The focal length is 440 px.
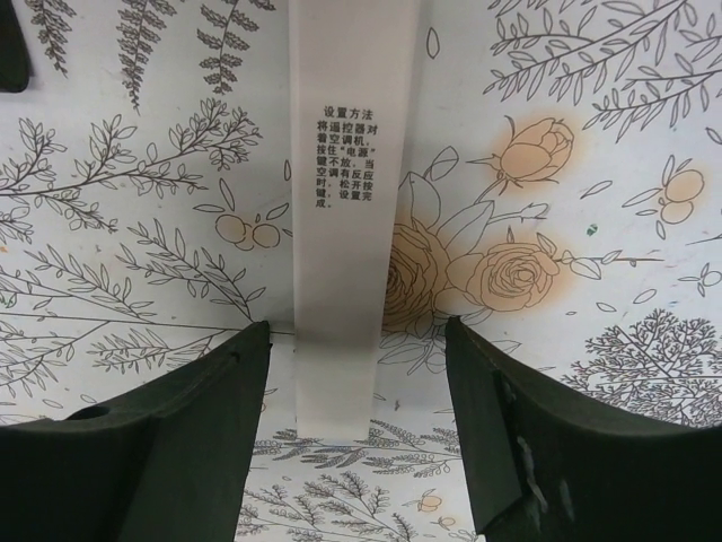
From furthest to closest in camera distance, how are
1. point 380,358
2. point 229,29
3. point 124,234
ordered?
point 380,358 → point 124,234 → point 229,29

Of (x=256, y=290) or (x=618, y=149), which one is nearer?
(x=618, y=149)

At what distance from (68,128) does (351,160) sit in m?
0.07

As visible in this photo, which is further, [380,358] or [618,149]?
[380,358]

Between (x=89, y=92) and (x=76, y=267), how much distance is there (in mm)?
56

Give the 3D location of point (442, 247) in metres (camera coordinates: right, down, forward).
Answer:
(0.024, -0.008, 0.134)

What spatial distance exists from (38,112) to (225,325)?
0.08m

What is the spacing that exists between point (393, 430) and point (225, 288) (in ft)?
0.29

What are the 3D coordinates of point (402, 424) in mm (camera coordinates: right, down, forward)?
(16, 59, 177)

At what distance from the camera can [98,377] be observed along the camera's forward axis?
0.542 ft

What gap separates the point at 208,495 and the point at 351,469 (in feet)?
0.37

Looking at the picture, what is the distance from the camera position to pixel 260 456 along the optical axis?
0.19 m

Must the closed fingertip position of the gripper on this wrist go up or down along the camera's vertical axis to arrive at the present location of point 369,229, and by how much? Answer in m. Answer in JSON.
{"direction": "up", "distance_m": 0.032}

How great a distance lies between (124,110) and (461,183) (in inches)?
3.57

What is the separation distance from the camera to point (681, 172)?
0.12 metres

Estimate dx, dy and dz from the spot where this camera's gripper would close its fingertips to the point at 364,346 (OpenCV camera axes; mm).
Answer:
(3, 5, 2)

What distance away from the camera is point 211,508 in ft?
0.31

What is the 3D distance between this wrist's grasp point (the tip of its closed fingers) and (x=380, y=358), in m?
0.02

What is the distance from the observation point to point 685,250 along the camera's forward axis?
0.13m

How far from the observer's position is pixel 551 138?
0.379 feet

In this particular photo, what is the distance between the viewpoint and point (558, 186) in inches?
4.83

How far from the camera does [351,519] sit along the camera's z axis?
217mm

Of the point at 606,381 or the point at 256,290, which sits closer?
the point at 256,290

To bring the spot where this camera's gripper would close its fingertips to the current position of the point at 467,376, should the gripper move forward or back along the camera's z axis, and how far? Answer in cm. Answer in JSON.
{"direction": "back", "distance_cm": 2.8}

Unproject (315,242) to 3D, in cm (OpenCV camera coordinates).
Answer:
(-1.3, -1.0, 12.9)

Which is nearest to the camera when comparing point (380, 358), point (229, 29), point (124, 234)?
point (229, 29)

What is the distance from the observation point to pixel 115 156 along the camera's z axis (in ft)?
0.39
